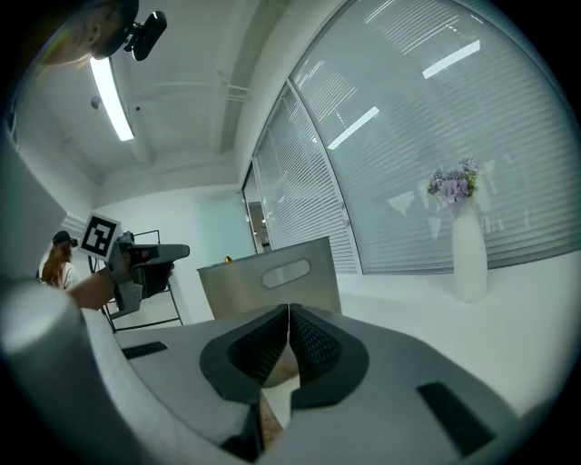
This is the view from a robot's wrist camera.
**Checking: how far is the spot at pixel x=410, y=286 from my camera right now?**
Estimated at 36.3cm.

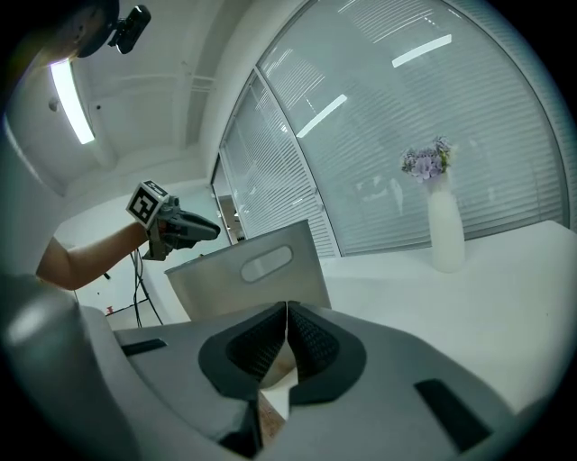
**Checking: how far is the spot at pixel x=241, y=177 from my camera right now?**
Estimated at 133.2cm.

